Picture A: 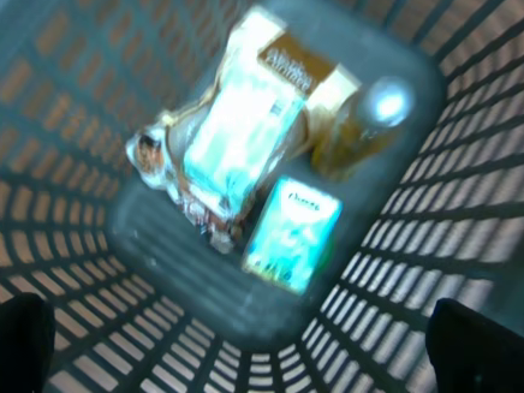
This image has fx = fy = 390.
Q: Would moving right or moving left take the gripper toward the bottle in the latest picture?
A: Right
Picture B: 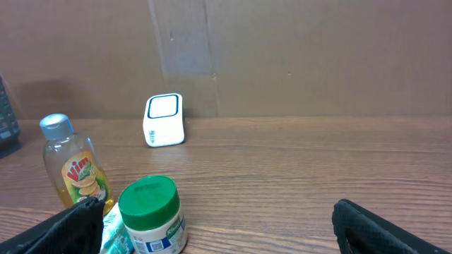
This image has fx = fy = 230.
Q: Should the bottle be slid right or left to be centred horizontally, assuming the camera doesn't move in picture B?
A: Right
